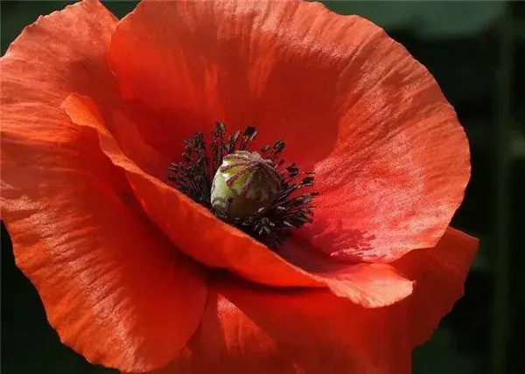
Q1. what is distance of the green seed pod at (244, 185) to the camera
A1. 23.2 centimeters

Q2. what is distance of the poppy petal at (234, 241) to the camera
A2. 21.0 centimeters

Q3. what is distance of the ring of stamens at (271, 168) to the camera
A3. 23.3 centimeters

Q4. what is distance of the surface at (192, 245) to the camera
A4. 22.0 centimeters

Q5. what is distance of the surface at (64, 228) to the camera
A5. 21.4 centimeters

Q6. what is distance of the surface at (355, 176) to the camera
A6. 24.7 centimeters

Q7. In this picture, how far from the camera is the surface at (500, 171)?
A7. 30.6 centimeters

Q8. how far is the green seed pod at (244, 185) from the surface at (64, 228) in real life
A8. 3.1 centimeters

